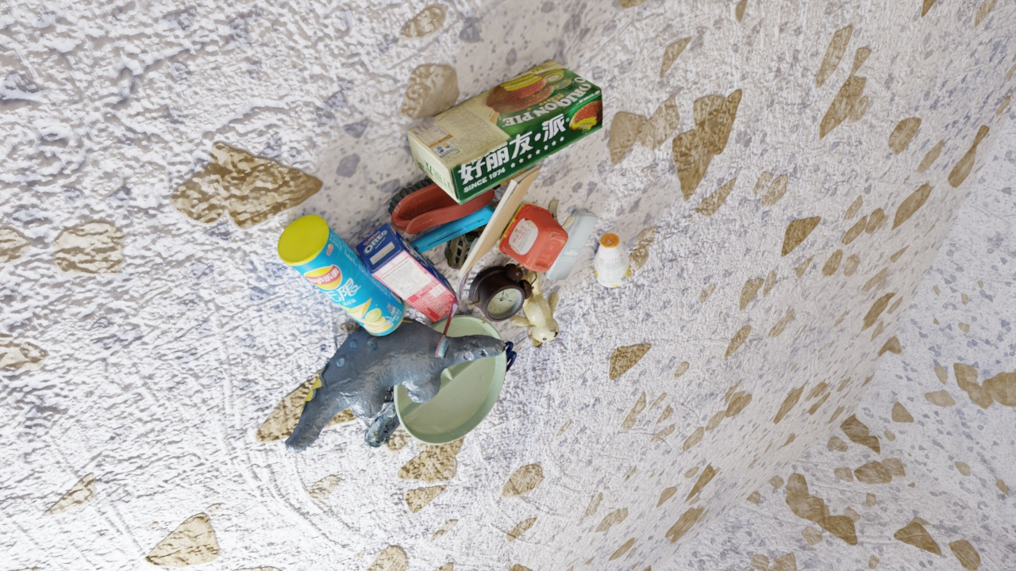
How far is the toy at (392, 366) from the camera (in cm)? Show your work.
Opposite edges: (290, 434), (510, 349)
True size parallel to the image plane ≈ 35.1 cm
Size in pixels = √((510 - 290)² + (434 - 349)²) = 236 px
Focal length ≈ 730 px
Distance = focal length · true size / size in pixels = 730 · 35.1 / 236 = 108.6 cm
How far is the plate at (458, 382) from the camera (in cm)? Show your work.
Opposite edges: (498, 333), (412, 436)
True size parallel to the image plane ≈ 22.7 cm
Size in pixels = √((498 - 412)² + (436 - 333)²) = 134 px
Distance = focal length · true size / size in pixels = 730 · 22.7 / 134 = 123.7 cm
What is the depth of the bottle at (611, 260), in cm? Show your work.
Opposite edges: (611, 232), (611, 287)
True size parallel to the image plane ≈ 10.1 cm
Size in pixels = 287 - 232 = 55 px
Distance = focal length · true size / size in pixels = 730 · 10.1 / 55 = 134.1 cm
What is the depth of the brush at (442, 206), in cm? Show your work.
Opposite edges: (393, 225), (493, 190)
True size parallel to the image plane ≈ 14.5 cm
Size in pixels = √((493 - 393)² + (225 - 190)²) = 106 px
Distance = focal length · true size / size in pixels = 730 · 14.5 / 106 = 99.9 cm
